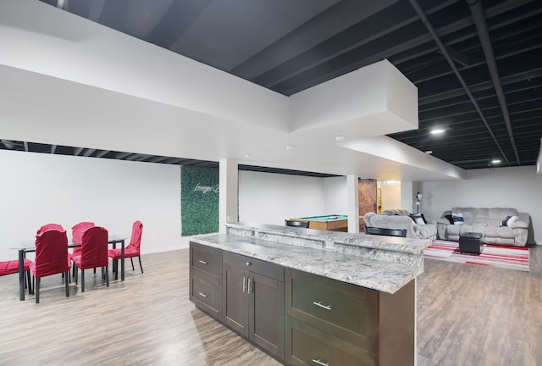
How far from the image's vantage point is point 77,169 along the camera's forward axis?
6.02m

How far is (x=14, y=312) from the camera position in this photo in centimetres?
338

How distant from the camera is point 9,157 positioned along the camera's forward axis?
533cm

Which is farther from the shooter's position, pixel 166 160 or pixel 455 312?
pixel 166 160

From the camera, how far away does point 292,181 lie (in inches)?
423

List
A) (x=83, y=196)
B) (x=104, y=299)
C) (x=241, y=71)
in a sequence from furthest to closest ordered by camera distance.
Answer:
1. (x=83, y=196)
2. (x=104, y=299)
3. (x=241, y=71)

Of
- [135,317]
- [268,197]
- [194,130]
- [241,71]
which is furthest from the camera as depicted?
[268,197]

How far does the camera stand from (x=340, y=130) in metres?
2.56

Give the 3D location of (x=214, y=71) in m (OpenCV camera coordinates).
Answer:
(-0.45, -0.89, 2.12)

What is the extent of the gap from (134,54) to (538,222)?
39.4 feet

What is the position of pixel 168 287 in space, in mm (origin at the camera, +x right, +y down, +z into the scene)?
(-1648, 1689, 4285)

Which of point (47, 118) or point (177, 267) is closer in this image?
point (47, 118)

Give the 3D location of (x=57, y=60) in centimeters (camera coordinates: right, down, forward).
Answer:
(-118, -68, 147)

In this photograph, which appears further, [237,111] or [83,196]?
[83,196]

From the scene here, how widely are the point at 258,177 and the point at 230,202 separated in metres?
4.96

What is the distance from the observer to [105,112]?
212cm

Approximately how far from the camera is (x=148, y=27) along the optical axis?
164 cm

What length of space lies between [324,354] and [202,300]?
1.81 m

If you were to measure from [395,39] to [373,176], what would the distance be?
6.92 meters

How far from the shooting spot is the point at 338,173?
300 inches

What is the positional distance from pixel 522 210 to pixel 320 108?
10419 mm

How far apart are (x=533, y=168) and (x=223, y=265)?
10963 mm

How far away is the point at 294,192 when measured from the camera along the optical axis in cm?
1079
